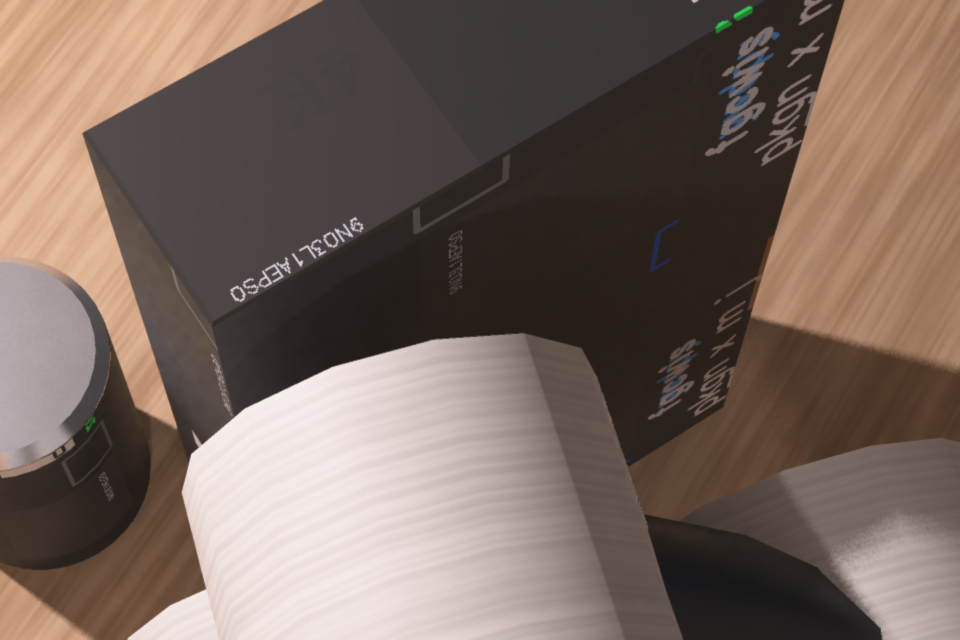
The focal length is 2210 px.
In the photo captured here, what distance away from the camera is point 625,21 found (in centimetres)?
52.4

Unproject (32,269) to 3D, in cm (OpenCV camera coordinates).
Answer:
(-14.3, -1.6, 70.7)

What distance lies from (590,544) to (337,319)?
0.290ft

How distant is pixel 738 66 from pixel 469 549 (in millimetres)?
150

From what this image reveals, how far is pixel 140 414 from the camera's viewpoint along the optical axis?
805 millimetres

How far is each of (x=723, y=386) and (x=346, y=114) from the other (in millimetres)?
304

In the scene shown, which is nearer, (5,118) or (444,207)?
(444,207)

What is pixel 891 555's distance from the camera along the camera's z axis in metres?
0.55

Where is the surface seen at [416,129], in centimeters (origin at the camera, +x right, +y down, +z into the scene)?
(-1.5, -4.4, 51.2)

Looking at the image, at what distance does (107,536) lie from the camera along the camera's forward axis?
77.2 centimetres

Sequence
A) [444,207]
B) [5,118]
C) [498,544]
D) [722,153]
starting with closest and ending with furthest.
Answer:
[498,544]
[444,207]
[722,153]
[5,118]

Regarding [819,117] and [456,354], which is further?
[819,117]

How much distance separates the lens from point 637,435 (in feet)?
2.53

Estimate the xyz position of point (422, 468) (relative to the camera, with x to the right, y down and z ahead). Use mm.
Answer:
(-13, 32, 483)

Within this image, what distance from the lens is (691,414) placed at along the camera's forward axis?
2.591ft

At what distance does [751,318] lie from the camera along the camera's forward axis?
2.700ft

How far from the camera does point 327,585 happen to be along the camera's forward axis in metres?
0.48

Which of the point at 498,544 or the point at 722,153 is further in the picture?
the point at 722,153

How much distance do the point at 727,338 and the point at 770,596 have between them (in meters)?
0.22

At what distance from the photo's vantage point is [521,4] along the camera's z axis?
1.724ft

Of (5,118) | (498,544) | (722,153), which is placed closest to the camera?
(498,544)

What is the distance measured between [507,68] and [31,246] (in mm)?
361

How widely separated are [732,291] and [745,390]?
4.70 inches
